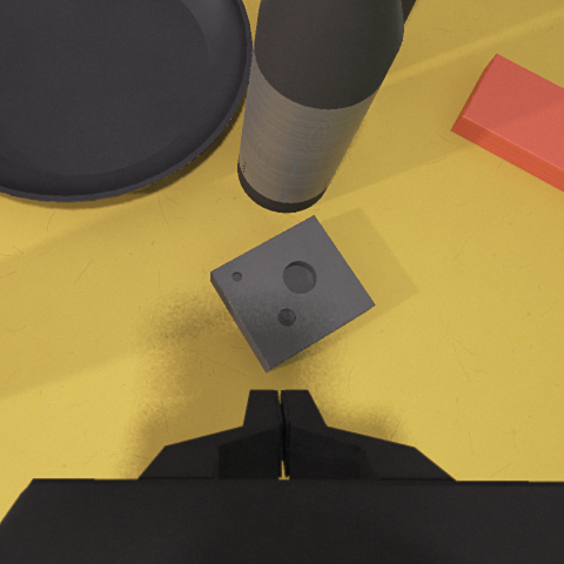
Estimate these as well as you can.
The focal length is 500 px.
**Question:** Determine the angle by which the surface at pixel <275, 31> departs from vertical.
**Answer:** 26°

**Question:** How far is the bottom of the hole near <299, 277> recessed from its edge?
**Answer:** 8mm

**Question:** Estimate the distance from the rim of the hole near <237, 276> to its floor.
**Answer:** 3mm

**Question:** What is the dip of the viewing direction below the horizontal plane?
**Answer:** 71°

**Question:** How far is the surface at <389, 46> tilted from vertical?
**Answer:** 26°

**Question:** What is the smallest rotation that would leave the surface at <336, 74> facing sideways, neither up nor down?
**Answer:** 25°

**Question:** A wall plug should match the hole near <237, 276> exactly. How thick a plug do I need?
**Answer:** 6mm

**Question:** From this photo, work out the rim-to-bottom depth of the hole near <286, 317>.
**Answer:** 4mm

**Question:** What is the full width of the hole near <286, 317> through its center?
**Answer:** 10mm

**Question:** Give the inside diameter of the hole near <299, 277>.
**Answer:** 20mm

